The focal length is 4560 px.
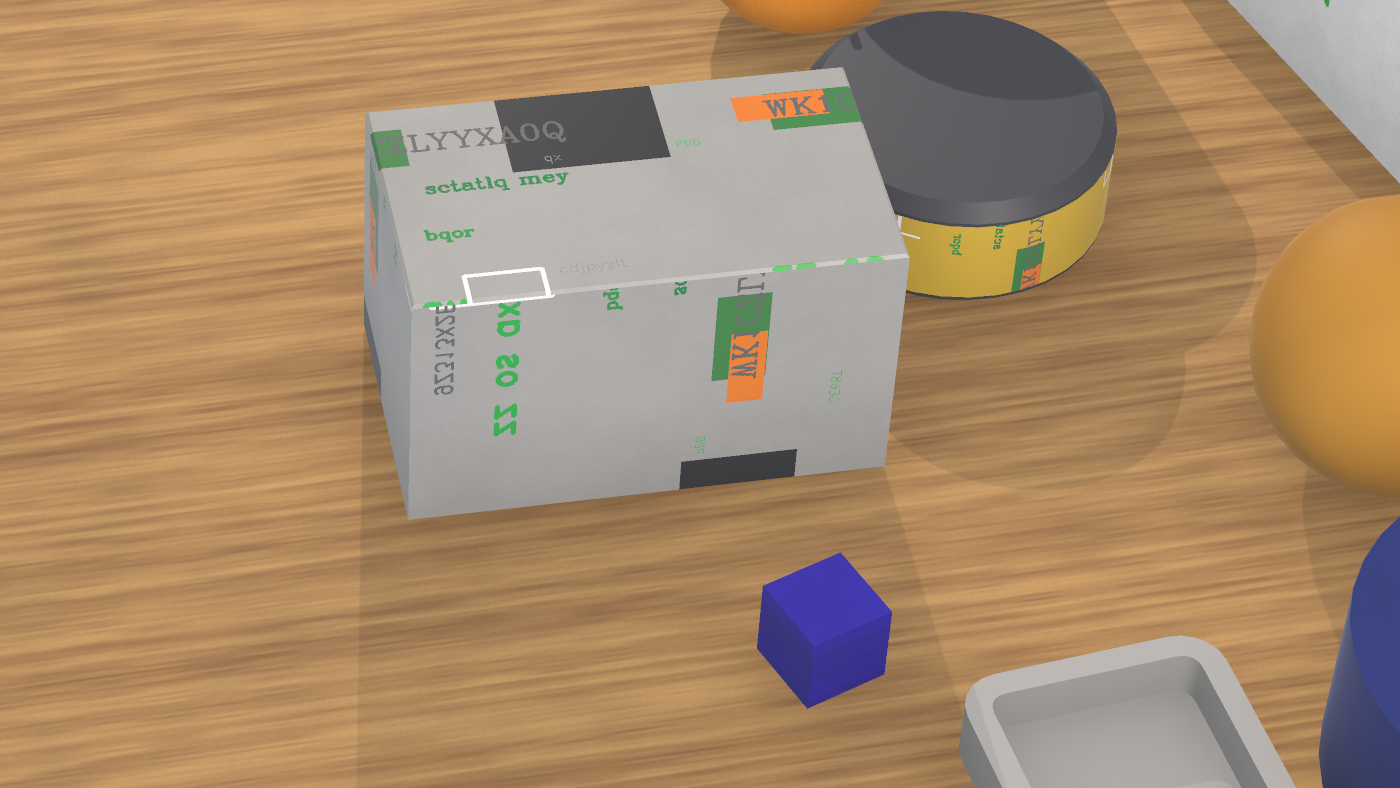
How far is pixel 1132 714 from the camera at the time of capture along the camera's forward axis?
3.619 feet

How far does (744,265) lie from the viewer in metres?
1.104

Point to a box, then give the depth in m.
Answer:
[630,291], 1.098 m

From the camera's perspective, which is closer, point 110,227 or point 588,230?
point 588,230

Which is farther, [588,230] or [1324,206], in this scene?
[1324,206]

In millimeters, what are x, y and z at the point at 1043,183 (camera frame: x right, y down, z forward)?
(90, -55, 1190)

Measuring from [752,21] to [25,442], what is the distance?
24.6 cm

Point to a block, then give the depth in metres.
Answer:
[824, 630], 1.090 metres

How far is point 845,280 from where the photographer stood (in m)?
1.111

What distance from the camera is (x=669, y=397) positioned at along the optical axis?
3.697 feet

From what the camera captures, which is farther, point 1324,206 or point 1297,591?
point 1324,206

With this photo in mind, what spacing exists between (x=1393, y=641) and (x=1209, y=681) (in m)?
0.052

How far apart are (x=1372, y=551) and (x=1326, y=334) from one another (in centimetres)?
6.5

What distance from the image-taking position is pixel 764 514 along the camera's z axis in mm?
1148

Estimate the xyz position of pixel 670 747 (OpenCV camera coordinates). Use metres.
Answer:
(-0.007, 0.085, 1.091)

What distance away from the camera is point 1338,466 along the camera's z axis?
3.729ft

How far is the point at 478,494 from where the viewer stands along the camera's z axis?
1137mm

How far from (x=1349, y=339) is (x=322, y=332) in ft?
0.872

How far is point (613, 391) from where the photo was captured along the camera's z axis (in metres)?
1.121
